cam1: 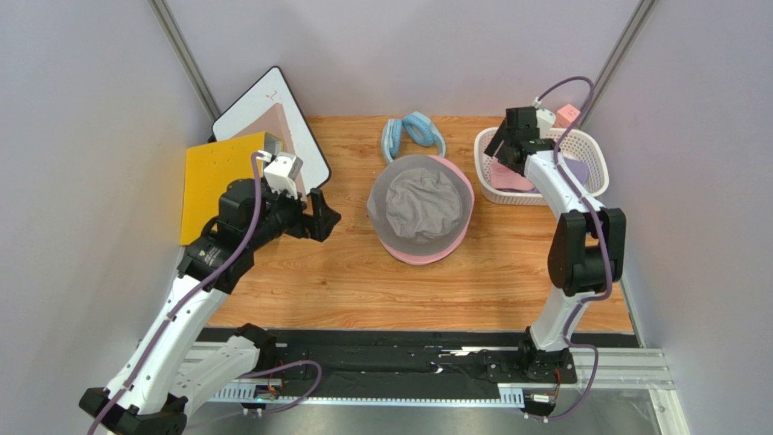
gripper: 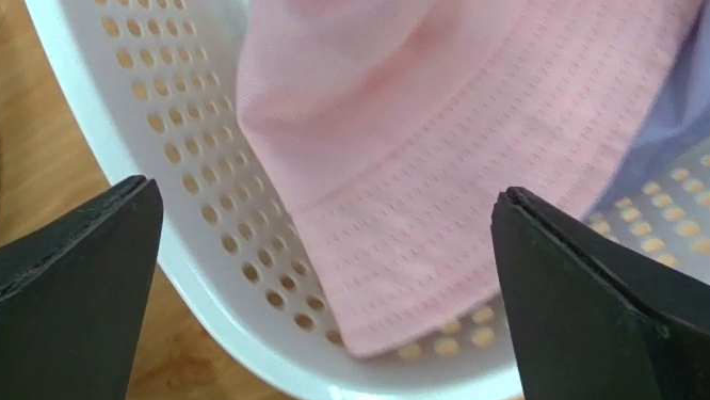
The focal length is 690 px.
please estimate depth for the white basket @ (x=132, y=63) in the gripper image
0.225 m
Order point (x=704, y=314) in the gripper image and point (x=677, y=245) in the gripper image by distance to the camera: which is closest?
Point (x=704, y=314) in the gripper image
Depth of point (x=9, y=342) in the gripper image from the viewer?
0.084 m
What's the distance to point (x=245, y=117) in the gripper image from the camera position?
0.207 m
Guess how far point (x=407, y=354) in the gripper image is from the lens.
0.219 m
